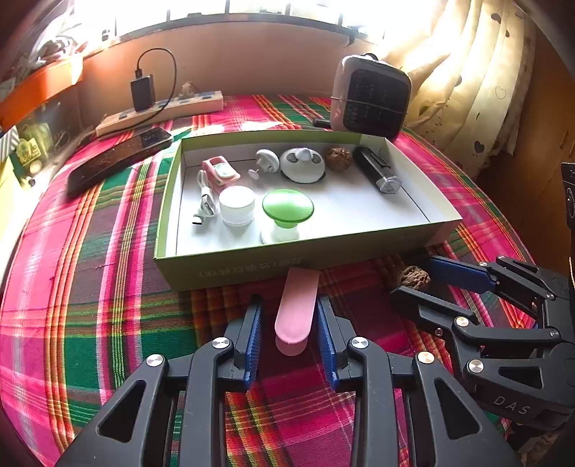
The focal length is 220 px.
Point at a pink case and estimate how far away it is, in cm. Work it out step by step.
Position in the image: (297, 309)
Opposite edges: (278, 308), (312, 315)
Apparent size = √((312 − 278)² + (315 − 308)²) = 35 px
Real size ≈ 1.7 cm
Distance from the camera = focal length × real size ÷ apparent size = 220 × 1.7 ÷ 35 = 10.7 cm
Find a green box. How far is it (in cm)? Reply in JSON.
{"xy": [252, 268], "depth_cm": 12.3}
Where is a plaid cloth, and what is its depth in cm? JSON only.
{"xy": [108, 287], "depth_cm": 11.8}
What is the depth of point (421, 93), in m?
0.47
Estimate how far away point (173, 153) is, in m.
0.23
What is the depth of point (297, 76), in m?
0.43
